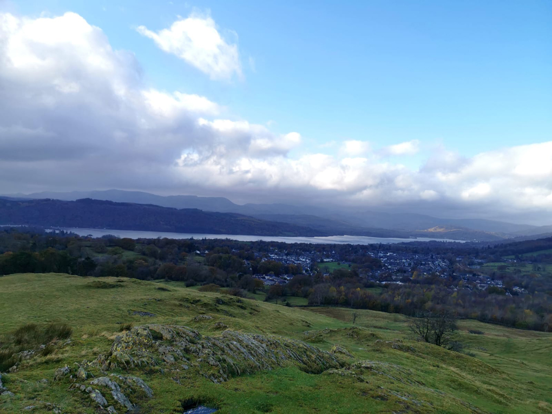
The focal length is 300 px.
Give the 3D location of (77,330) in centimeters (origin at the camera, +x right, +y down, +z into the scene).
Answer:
(-1707, 1064, 2550)

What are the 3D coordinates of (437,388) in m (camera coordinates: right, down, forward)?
(13.06, 14.75, 24.11)

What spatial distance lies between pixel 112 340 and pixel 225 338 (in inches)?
314

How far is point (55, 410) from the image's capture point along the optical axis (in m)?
11.6

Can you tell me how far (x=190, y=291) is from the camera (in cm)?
6481

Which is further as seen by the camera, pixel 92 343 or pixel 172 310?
pixel 172 310

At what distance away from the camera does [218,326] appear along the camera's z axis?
30844 millimetres

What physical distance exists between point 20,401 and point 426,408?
66.3 feet

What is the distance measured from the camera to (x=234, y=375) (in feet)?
59.1

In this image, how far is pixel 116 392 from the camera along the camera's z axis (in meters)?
13.4

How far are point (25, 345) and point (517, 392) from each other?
4391 cm

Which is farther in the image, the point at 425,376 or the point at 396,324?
the point at 396,324

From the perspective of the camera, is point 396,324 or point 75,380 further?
point 396,324

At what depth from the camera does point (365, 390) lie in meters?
18.3

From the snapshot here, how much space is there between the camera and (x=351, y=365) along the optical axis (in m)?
24.3

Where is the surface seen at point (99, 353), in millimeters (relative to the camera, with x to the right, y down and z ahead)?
(-10763, 8928, 18156)

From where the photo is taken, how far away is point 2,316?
32.7 metres

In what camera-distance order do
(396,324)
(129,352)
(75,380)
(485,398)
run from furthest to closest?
1. (396,324)
2. (485,398)
3. (129,352)
4. (75,380)

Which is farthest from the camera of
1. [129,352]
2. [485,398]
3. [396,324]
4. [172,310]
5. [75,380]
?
[396,324]

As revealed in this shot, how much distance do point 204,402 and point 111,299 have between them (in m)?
40.3

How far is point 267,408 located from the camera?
47.5 ft

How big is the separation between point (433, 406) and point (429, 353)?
76.9 feet

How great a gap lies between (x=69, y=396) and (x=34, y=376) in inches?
130
